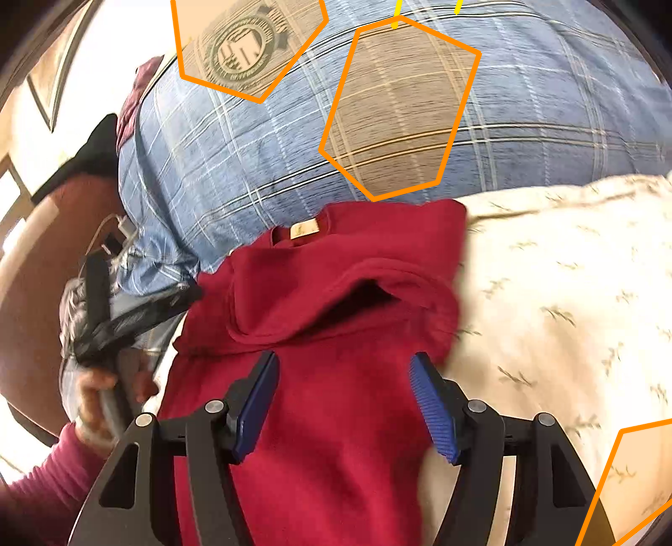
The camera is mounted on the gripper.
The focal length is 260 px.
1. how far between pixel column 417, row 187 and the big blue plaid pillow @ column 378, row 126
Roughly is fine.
Straight line: 9cm.
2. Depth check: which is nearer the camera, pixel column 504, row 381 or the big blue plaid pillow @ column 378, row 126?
I'd say pixel column 504, row 381.
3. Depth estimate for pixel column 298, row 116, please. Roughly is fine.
Close to 27cm.
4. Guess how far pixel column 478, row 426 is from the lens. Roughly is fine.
Pixel column 478, row 426 sits about 6cm away.
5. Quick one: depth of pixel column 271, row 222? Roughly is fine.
Roughly 37cm.
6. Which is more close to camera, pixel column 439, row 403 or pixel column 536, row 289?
Pixel column 439, row 403 is nearer the lens.
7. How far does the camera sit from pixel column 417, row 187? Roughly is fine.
Depth: 28cm.
